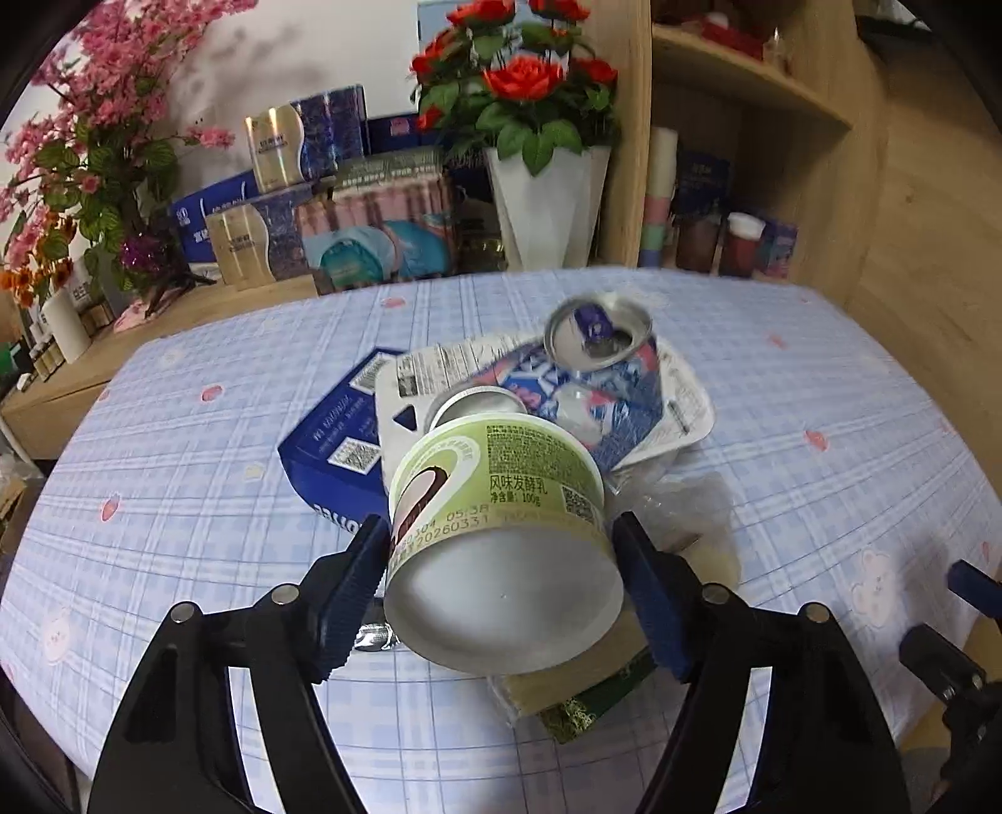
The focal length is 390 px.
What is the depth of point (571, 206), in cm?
44.0
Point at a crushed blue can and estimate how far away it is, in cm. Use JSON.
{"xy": [593, 374], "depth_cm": 17.6}
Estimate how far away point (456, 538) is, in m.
0.089
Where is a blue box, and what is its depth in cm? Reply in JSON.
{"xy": [332, 464], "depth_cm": 19.1}
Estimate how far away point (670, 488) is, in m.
0.221
